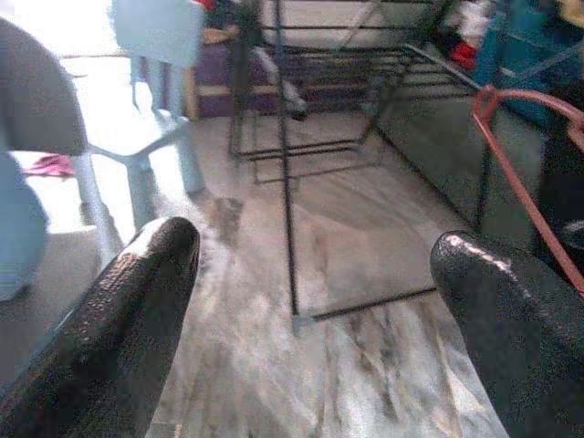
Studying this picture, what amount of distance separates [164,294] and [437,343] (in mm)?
1036

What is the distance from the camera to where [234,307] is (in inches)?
39.97

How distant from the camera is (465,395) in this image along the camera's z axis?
2.884 feet

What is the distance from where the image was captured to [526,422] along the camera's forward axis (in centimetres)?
6.8

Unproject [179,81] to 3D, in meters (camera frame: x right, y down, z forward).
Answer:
(-0.362, -0.413, 1.141)

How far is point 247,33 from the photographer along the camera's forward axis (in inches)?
38.22

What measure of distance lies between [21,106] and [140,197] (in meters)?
0.640

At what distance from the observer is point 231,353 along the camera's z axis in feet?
2.997

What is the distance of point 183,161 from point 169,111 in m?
0.168

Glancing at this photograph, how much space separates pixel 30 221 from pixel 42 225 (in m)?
0.019

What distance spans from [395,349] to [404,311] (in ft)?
0.410

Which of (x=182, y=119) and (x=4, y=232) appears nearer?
(x=4, y=232)

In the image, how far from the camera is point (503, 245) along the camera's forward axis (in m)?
0.084

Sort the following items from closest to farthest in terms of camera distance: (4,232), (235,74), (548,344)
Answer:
(548,344) < (4,232) < (235,74)

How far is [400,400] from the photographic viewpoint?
0.859 meters

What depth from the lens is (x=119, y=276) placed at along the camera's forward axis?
69mm

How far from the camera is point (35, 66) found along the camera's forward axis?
1.612ft

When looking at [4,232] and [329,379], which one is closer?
[4,232]

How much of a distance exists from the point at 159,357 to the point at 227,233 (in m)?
1.166

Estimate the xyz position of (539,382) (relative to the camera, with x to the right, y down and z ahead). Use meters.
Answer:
(0.042, 0.029, 0.065)

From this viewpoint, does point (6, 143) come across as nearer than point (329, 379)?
Yes

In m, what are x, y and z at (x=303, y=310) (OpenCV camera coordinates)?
(0.018, 0.260, 1.025)

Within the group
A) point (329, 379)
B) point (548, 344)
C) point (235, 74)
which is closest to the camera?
point (548, 344)
